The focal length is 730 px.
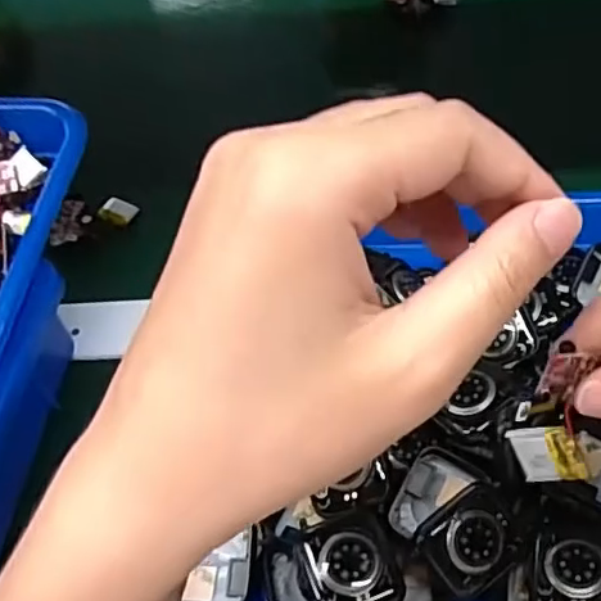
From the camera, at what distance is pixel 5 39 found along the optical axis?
1.577 m

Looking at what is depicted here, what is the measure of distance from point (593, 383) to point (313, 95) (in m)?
1.196

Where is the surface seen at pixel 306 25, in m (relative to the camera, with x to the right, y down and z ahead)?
(0.016, -0.464, 1.249)

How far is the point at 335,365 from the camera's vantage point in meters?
0.143

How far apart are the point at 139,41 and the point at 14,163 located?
4.494 ft

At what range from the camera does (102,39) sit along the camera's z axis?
1.660m

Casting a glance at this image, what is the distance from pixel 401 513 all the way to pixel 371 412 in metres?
0.176

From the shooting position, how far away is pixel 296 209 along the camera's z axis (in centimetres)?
14.0

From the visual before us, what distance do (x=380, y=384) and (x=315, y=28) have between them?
120.6cm

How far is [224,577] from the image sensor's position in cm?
32.5

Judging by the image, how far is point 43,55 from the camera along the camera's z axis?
1.636 metres

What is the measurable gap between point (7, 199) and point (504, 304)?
32.4 cm

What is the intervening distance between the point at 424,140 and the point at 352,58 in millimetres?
1207

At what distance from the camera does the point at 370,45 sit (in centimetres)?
128.4

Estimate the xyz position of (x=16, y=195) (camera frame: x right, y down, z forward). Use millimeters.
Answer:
(-147, -55, 413)

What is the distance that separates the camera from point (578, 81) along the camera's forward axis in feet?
6.747

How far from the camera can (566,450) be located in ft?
0.705

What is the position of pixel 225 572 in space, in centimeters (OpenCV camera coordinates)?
(-3.1, 11.9, 32.6)
